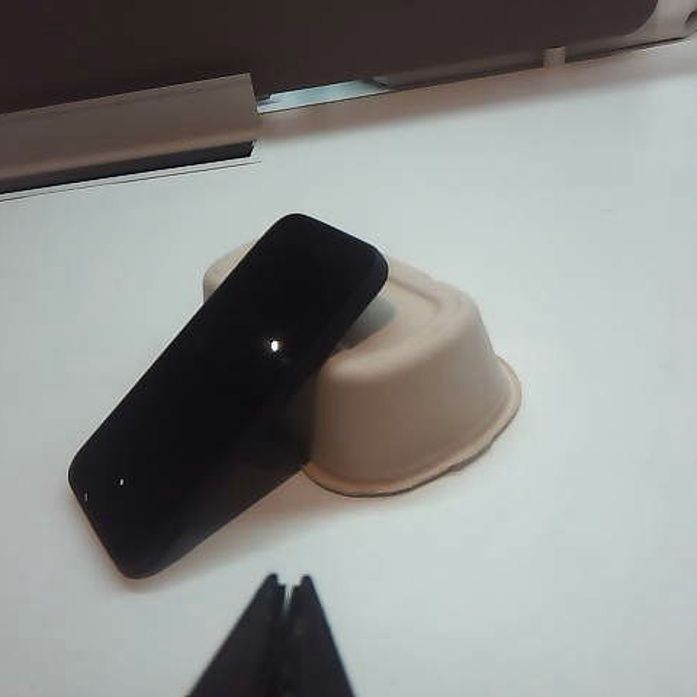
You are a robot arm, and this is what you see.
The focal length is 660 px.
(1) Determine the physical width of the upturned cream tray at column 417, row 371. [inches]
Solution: 3.0 inches
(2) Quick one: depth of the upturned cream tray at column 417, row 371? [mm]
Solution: 271 millimetres
